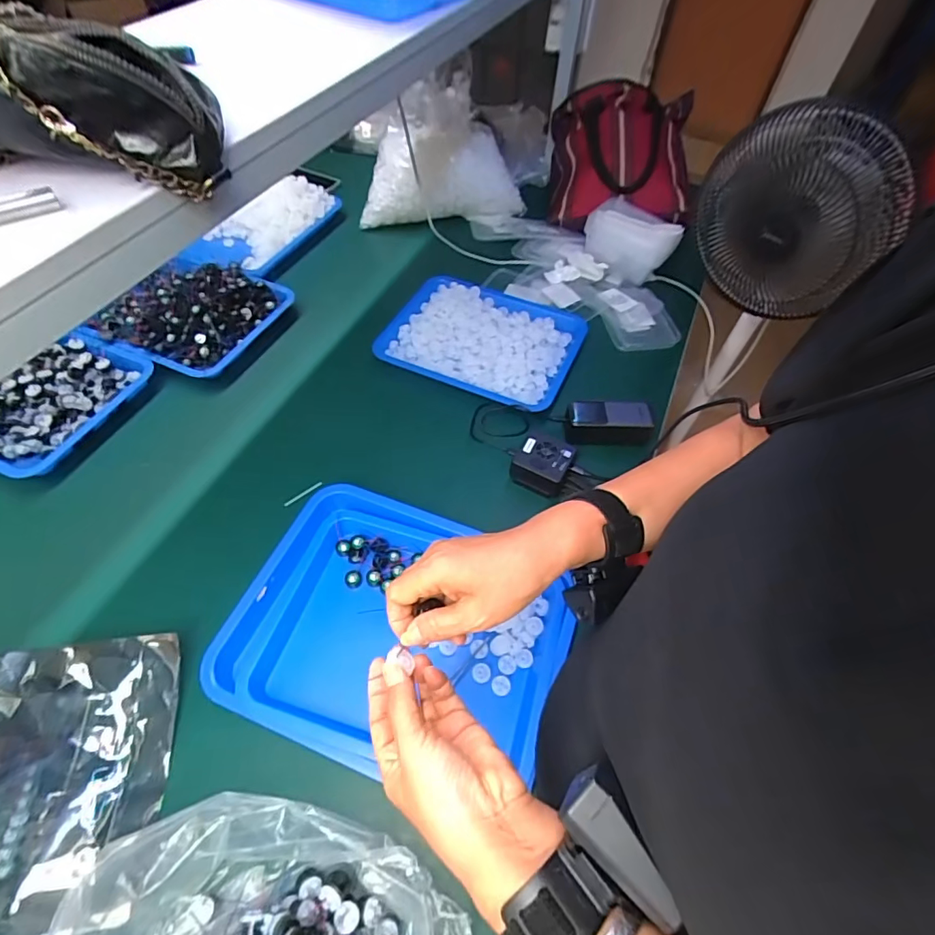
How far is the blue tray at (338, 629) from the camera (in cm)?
59.4
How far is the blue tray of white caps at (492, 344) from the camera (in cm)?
87.4
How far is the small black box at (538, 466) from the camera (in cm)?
73.1
